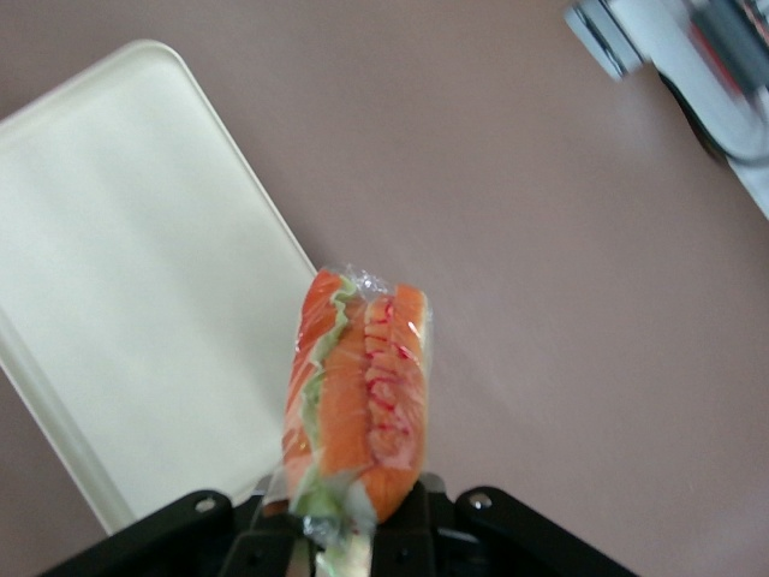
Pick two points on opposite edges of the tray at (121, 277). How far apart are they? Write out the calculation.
True size ≈ 27.3 cm
Edge pixels: (9, 381), (278, 211)
Size in pixels = √((278 - 9)² + (381 - 211)²) = 318 px
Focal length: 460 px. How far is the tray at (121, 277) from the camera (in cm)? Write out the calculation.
Depth = focal length · true size / size in pixels = 460 · 27.3 / 318 = 39.5 cm
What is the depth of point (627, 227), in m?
0.415
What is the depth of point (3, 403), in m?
0.397
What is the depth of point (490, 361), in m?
0.410
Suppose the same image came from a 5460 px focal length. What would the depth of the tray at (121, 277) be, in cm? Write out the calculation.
Depth = focal length · true size / size in pixels = 5460 · 27.3 / 318 = 468.7 cm
